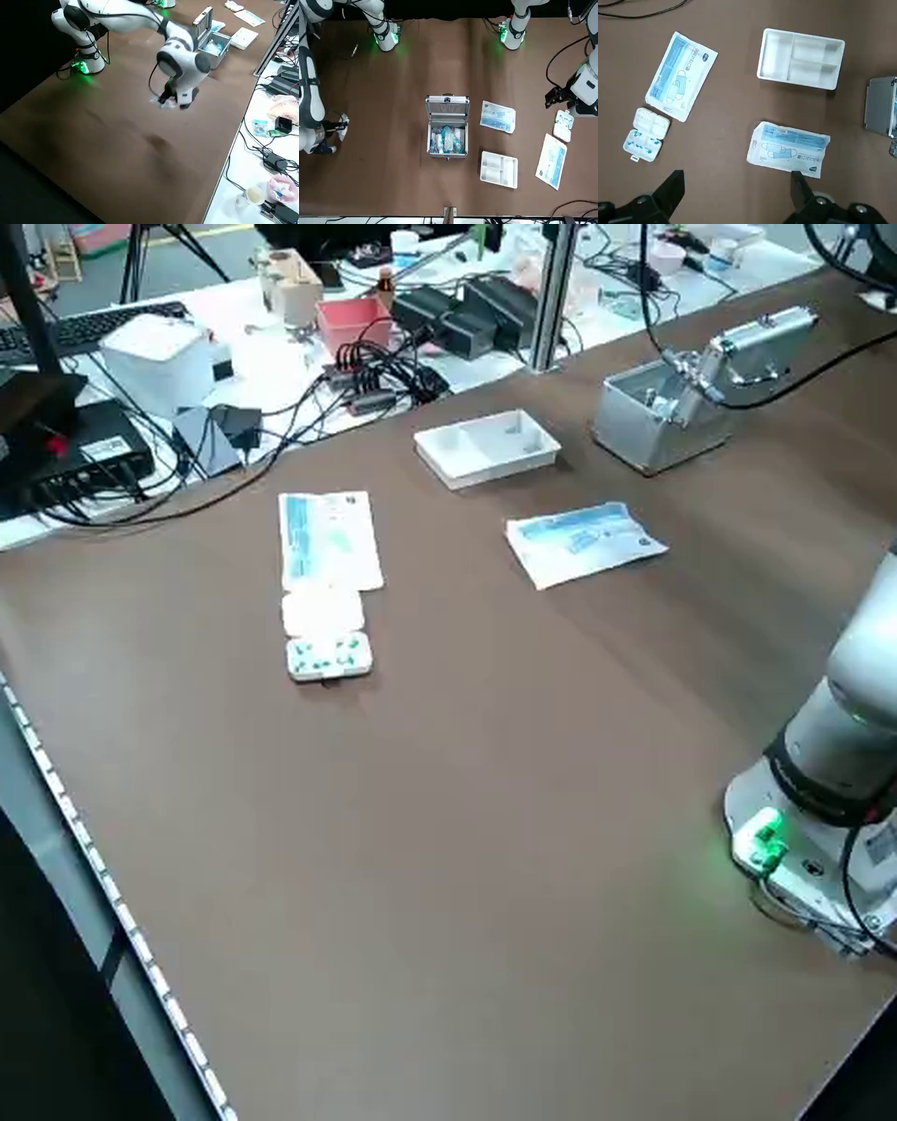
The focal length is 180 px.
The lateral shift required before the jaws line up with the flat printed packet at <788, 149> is 127 millimetres right.
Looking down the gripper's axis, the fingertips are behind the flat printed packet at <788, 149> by 406 millimetres.
